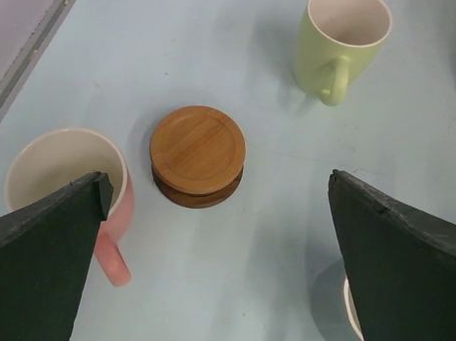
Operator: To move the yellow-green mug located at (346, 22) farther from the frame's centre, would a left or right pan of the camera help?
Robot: left
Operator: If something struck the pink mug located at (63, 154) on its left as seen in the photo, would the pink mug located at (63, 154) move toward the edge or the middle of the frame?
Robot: the middle
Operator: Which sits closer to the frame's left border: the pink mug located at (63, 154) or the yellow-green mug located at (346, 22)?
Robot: the pink mug
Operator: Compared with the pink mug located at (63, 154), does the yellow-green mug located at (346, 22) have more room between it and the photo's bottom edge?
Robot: yes
